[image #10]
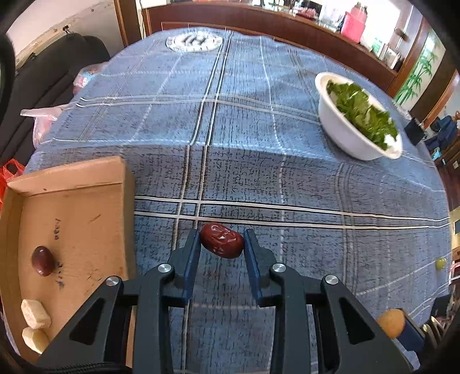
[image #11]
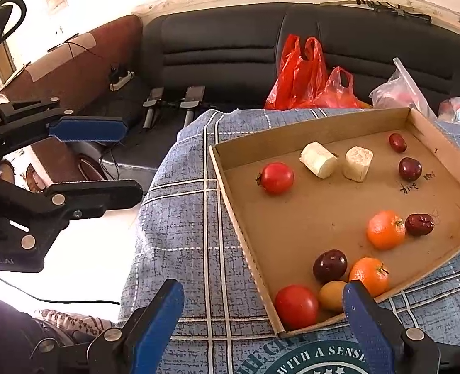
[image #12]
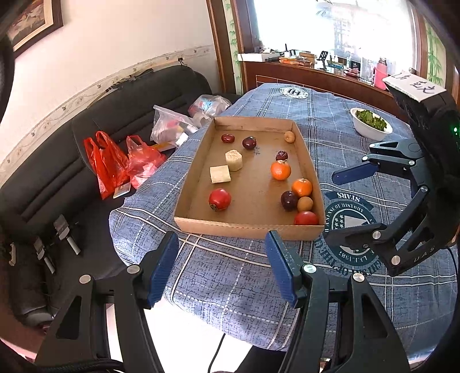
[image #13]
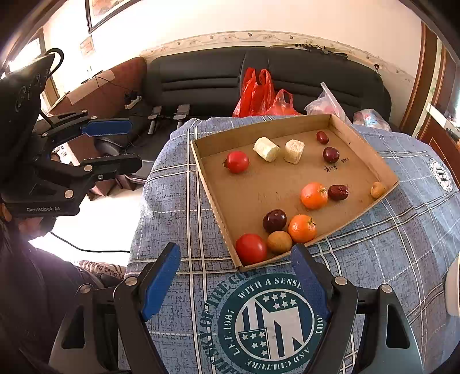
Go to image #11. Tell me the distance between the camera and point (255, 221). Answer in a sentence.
The camera depth at point (255, 221) is 24.1cm.

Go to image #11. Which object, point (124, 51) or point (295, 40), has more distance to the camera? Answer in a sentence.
Between point (295, 40) and point (124, 51), the one that lies farther from the camera is point (124, 51).

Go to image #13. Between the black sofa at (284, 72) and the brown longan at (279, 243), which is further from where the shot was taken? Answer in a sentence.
For the brown longan at (279, 243) versus the black sofa at (284, 72), the deeper object is the black sofa.

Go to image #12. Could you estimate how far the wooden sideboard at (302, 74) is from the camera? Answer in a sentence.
Looking through the camera, the wooden sideboard at (302, 74) is about 79.2cm away.

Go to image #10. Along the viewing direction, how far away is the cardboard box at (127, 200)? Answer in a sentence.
The camera is separated from the cardboard box at (127, 200) by 11.6cm.

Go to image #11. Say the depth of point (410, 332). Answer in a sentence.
The distance from the camera to point (410, 332) is 5.9cm.

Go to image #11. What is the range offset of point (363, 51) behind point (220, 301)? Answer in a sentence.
The camera's distance to point (363, 51) is greater than its distance to point (220, 301) by 66.9cm.

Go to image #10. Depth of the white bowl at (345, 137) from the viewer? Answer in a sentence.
The picture puts the white bowl at (345, 137) at a depth of 15.5cm.

